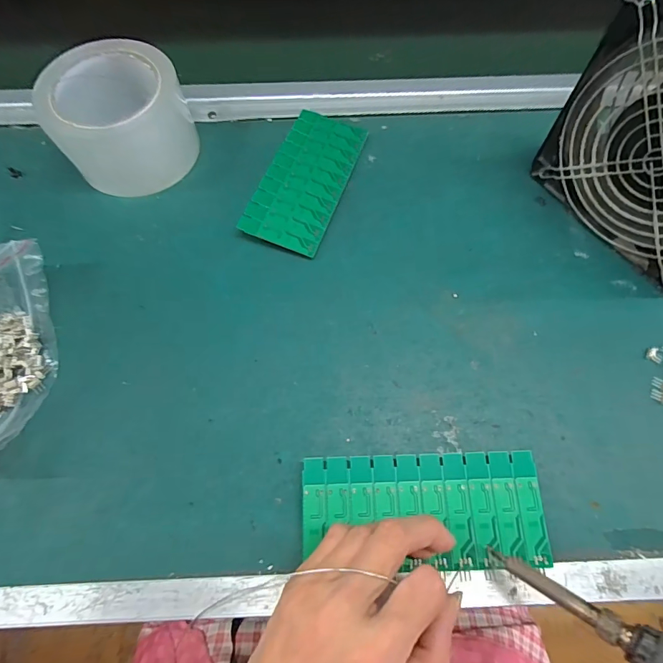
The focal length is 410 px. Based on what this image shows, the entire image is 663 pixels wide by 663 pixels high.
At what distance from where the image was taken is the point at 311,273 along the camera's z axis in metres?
0.308

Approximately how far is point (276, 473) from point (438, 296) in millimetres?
168

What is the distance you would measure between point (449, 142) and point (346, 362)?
0.226m

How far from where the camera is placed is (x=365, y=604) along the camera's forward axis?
17.4cm

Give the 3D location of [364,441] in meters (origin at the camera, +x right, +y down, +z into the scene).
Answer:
(0.021, 0.071, 0.261)

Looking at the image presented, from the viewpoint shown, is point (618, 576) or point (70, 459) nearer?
point (618, 576)

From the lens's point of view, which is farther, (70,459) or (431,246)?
(431,246)

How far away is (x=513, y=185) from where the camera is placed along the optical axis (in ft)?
1.124

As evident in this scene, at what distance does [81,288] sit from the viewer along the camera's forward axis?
0.980ft

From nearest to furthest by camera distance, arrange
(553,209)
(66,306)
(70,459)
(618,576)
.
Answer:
(618,576), (70,459), (66,306), (553,209)

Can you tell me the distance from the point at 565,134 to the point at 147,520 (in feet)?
1.271

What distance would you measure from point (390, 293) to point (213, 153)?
8.19 inches

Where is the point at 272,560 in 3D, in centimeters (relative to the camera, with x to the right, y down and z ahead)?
(-3.4, 13.3, 23.6)

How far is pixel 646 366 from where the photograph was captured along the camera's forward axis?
281mm

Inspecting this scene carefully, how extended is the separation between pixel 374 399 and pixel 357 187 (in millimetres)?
180

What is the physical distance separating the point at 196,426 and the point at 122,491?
0.056m

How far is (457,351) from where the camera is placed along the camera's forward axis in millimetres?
283

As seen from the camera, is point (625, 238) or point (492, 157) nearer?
point (625, 238)

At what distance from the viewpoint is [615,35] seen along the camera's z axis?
0.802ft

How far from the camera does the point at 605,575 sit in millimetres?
228

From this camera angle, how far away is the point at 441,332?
28.9cm

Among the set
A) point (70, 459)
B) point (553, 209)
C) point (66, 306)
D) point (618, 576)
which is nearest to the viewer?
point (618, 576)

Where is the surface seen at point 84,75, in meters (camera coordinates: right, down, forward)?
(-0.193, -0.201, 0.319)
